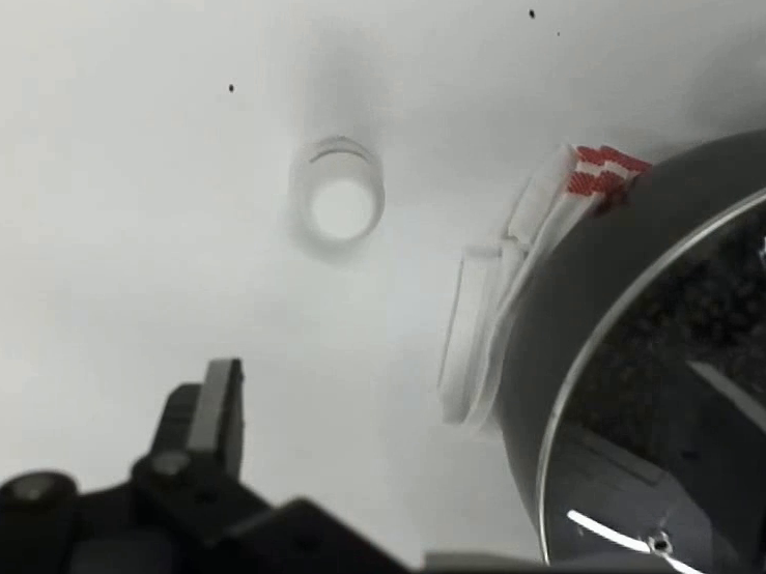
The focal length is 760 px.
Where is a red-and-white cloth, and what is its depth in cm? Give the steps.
Pixel: (577, 183)
Edges: (442, 403), (592, 147)
Size in the image = sqrt((592 - 442)**2 + (403 - 147)**2) = 297 px
Real size ~ 14.6 cm
Depth = focal length * real size / size in the image = 760 * 14.6 / 297 = 37.4 cm
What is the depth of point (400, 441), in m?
0.420
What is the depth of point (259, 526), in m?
0.095
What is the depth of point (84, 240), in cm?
39.2
